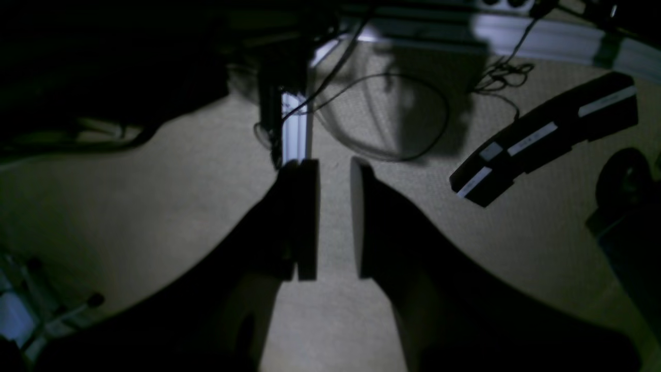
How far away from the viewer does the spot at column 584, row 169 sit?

75.4 centimeters, roughly.

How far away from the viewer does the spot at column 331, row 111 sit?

77.3 centimeters, roughly.

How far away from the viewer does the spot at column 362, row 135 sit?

80.3 centimeters, roughly.

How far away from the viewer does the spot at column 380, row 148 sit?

82.0 centimeters, roughly.

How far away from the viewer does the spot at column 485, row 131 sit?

77.6 centimeters, roughly.

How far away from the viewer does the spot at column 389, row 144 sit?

81.2 centimeters, roughly.

